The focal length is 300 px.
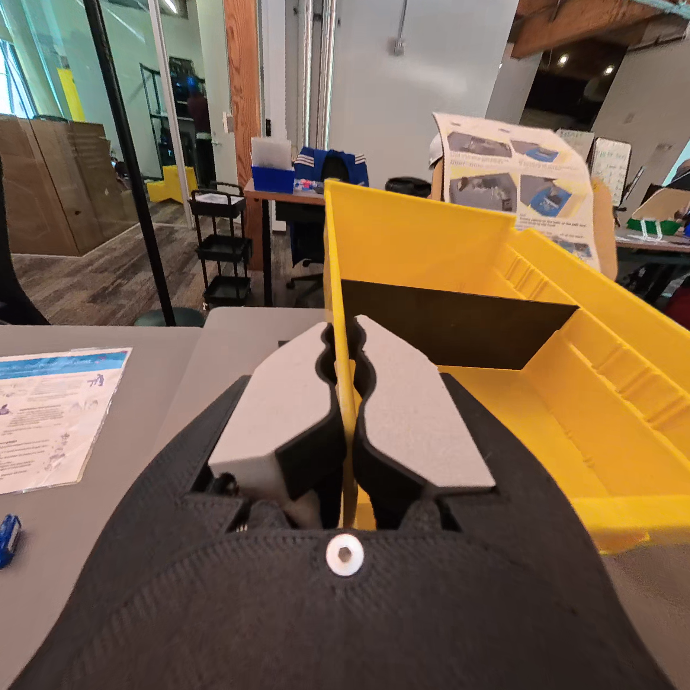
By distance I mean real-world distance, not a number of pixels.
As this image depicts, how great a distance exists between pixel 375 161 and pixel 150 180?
340.7 centimetres

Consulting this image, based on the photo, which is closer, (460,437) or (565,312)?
(460,437)

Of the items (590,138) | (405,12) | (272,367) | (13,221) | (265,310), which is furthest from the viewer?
(405,12)

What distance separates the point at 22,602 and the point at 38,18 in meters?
6.11

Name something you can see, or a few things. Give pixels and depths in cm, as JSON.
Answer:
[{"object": "yellow plastic bin", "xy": [415, 237], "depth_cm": 32.6}]

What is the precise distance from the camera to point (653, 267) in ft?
9.08

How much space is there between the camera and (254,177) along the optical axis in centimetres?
146.4

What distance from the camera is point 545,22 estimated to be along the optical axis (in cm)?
494.4

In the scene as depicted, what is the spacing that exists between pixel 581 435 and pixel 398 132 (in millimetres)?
4810

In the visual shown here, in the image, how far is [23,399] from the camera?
44.0cm

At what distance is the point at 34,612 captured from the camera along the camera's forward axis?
9.93 inches

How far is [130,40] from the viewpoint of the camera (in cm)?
384.0

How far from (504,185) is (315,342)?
0.62m

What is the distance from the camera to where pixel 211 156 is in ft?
13.56

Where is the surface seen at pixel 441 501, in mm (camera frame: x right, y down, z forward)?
(20, 32, 60)

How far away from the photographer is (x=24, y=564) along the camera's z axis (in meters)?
0.28

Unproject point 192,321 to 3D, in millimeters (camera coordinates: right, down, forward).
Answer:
(-912, -136, 1796)

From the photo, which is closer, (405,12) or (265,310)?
(265,310)
